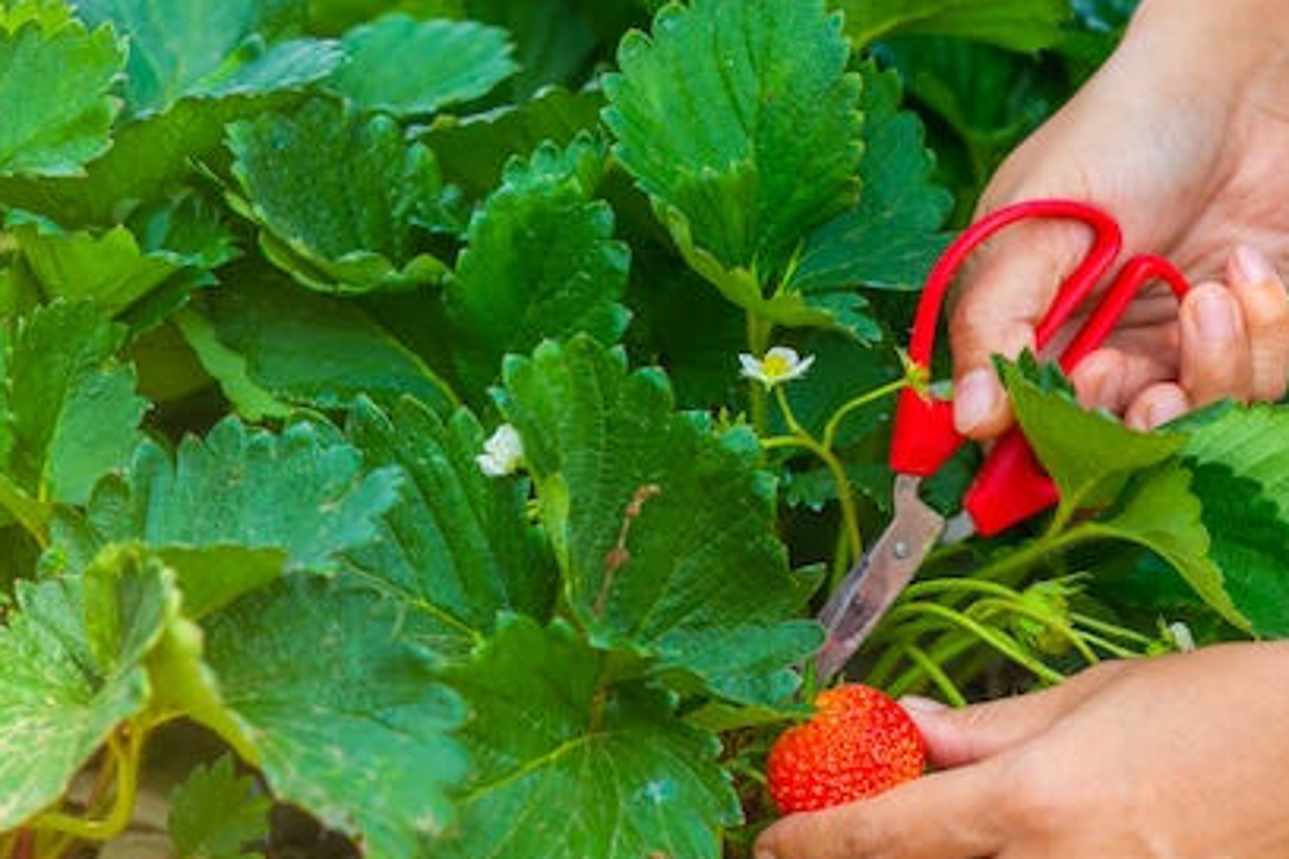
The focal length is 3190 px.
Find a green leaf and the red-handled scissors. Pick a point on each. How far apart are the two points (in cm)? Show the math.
Green leaf: at (658, 522), depth ≈ 76.2 cm
Red-handled scissors: at (943, 440), depth ≈ 82.3 cm
Offset across the image ≈ 7.2 cm
Depth offset = 82.3 - 76.2 = 6.1 cm
Straight-line distance = √(offset across the image² + depth offset²) = √(7.2² + 6.1²) = 9.4 cm
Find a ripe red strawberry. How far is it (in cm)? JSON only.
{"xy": [845, 750], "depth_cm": 78.4}
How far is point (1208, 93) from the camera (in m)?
0.936
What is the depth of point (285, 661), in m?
0.713
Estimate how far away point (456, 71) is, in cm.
90.1
